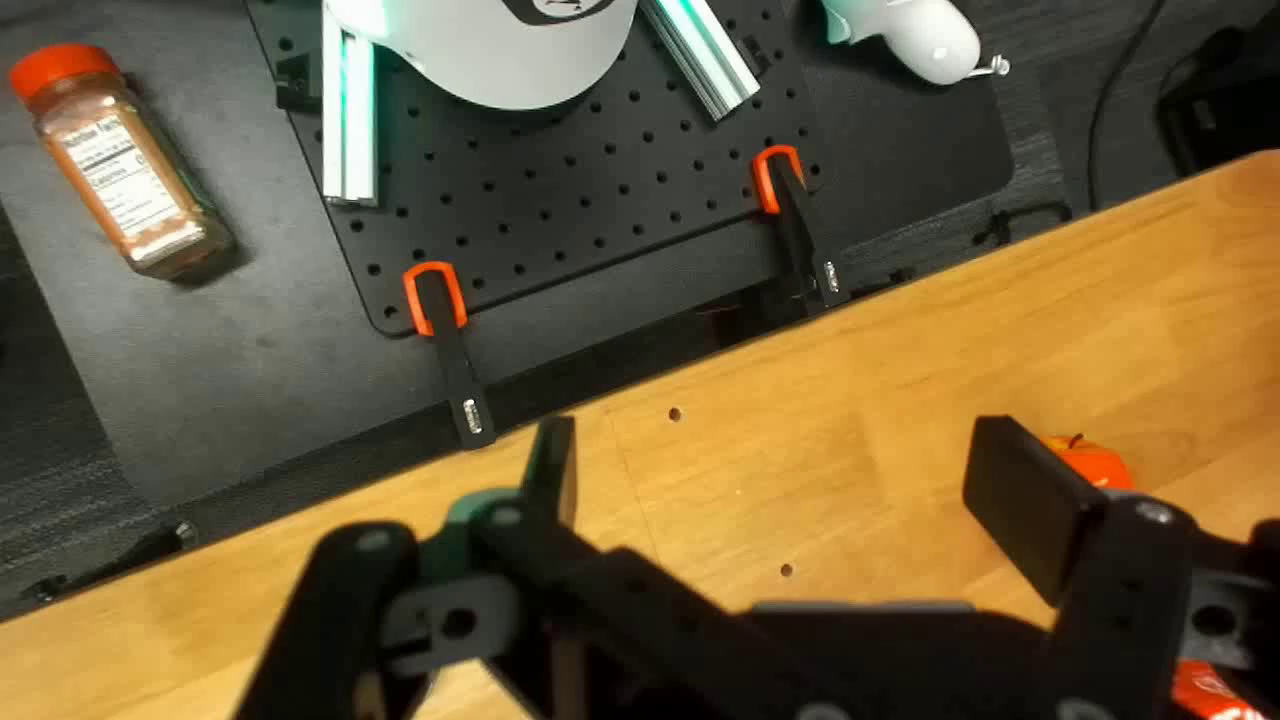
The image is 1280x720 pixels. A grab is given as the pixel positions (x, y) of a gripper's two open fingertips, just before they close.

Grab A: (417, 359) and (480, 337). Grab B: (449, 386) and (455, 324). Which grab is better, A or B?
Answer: A

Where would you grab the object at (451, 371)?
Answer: [[421, 363], [483, 347]]

